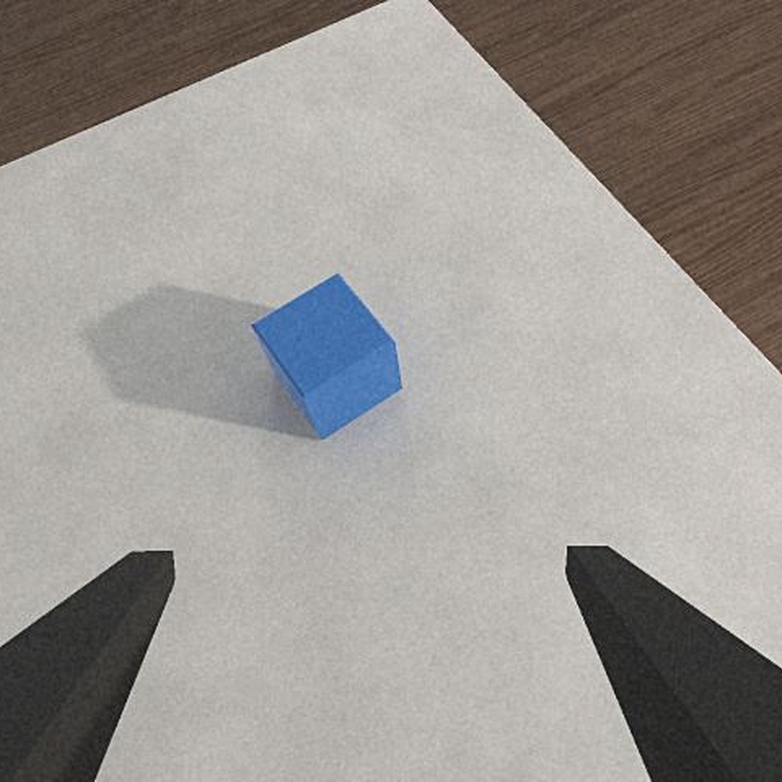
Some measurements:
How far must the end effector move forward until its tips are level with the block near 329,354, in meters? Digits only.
0.213
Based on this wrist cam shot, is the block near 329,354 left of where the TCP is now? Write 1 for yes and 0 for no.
1
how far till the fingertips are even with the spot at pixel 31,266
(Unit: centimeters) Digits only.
34.2
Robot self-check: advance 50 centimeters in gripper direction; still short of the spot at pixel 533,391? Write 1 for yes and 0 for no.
0
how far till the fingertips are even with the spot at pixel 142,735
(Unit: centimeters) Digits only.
14.6
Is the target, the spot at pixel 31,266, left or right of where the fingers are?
left
